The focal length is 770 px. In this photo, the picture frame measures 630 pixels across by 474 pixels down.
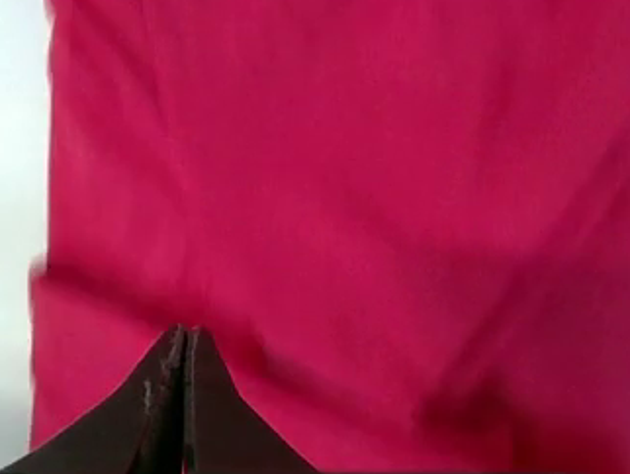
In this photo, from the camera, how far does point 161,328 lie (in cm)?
26.0

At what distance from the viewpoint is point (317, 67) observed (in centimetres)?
22.4

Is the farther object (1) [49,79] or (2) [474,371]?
(1) [49,79]

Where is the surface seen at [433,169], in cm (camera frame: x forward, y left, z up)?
(21.3, -3.1, 1.8)

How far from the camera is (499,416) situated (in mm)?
219

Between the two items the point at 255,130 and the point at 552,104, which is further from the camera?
the point at 255,130

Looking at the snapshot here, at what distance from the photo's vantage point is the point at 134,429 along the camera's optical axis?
0.093m

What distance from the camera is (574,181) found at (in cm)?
20.0

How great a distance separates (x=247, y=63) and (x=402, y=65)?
0.155 ft

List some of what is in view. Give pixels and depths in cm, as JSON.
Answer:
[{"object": "cloth", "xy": [398, 96], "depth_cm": 21.6}]

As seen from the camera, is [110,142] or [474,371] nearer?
[474,371]

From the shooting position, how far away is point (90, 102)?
0.876ft

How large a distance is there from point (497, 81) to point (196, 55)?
0.299 feet

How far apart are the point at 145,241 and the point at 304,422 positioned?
8.1 cm

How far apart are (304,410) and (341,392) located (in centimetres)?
1.4

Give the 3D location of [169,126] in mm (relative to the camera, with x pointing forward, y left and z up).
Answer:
(247, 48, 36)

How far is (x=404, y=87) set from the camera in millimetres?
215

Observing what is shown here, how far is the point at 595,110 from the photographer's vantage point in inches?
7.73
